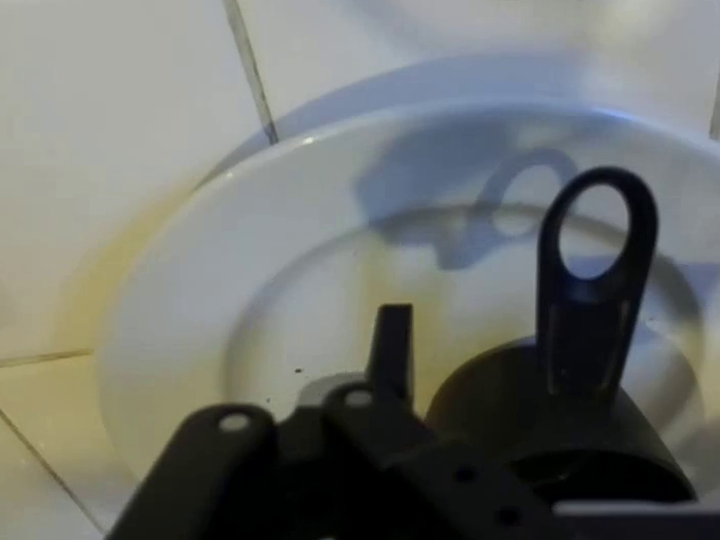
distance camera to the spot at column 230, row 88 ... 6.9 in
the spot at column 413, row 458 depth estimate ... 3.9 in
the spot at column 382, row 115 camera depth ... 6.6 in
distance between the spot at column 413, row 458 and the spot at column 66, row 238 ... 5.6 in
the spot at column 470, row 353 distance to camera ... 9.0 in
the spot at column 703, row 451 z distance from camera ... 9.8 in
